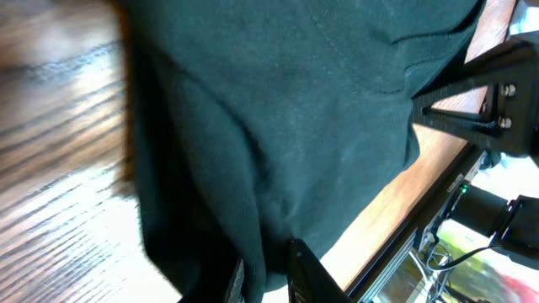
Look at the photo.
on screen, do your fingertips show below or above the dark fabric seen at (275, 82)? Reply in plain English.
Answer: The fingertips appear below the dark fabric seen at (275, 82) in the photo.
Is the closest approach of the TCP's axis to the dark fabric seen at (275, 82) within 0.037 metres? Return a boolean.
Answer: false
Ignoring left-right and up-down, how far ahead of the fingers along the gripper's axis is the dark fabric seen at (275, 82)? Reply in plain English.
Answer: The along-axis distance from the fingertips to the dark fabric seen at (275, 82) works out to 4.5 centimetres.
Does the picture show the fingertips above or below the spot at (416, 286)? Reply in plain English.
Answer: The fingertips appear above the spot at (416, 286) in the picture.
